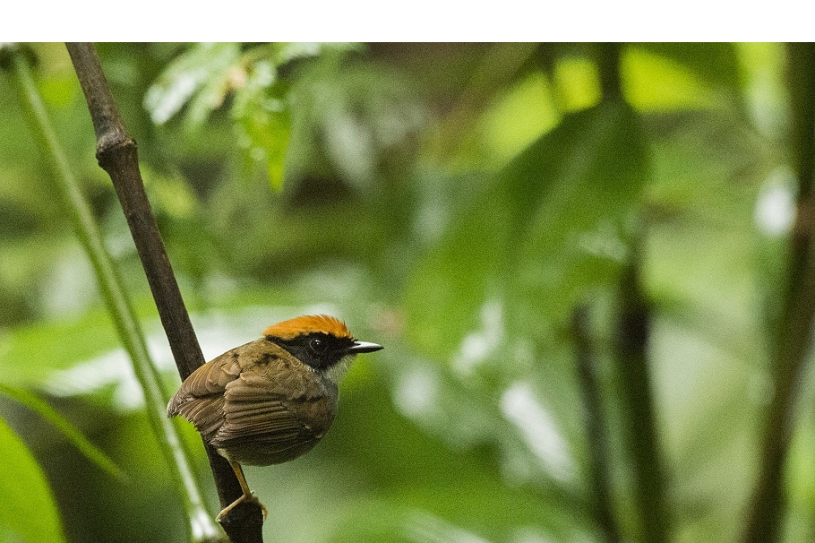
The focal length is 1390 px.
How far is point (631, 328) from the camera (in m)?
0.633
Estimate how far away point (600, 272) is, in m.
0.555
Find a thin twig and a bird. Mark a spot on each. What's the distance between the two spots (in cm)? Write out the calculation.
Thin twig: at (189, 359), depth: about 43.5 cm
Bird: at (270, 392), depth: about 46.1 cm
Gap in the image plane: about 2.7 cm
Depth gap = 46.1 - 43.5 = 2.6 cm
Total distance = sqrt(gap in the image plane^2 + depth gap^2) = sqrt(2.7^2 + 2.6^2) = 3.7 cm
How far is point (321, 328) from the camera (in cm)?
49.3
